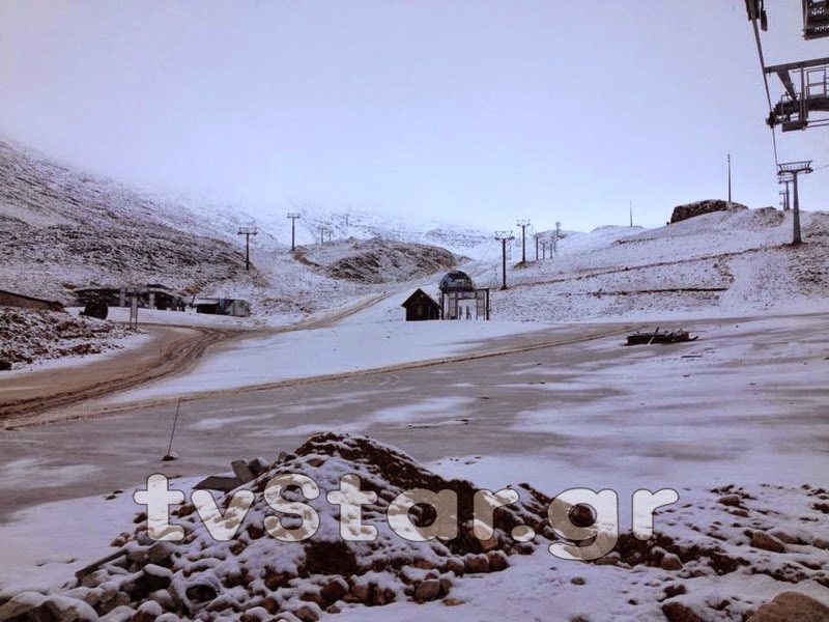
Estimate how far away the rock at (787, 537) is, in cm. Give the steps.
Opposite edges: (770, 530), (801, 543)
True size ≈ 22.0 cm
Size in the image = √((801 − 770)² + (543 − 530)²) = 34 px
Focal length ≈ 600 px
Depth = focal length × true size / size in the image = 600 × 22.0 / 34 = 388.2 cm
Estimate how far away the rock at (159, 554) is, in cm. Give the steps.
Opposite edges: (146, 552), (174, 552)
True size ≈ 17.7 cm
Size in the image = 174 − 146 = 28 px
Depth = focal length × true size / size in the image = 600 × 17.7 / 28 = 379.3 cm
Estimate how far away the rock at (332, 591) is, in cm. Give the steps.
Opposite edges: (321, 598), (348, 585)
True size ≈ 17.8 cm
Size in the image = √((348 − 321)² + (598 − 585)²) = 30 px
Depth = focal length × true size / size in the image = 600 × 17.8 / 30 = 356.0 cm
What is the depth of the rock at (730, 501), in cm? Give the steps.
Opposite edges: (718, 500), (743, 501)
True size ≈ 19.7 cm
Size in the image = √((743 − 718)² + (501 − 500)²) = 25 px
Depth = focal length × true size / size in the image = 600 × 19.7 / 25 = 472.8 cm
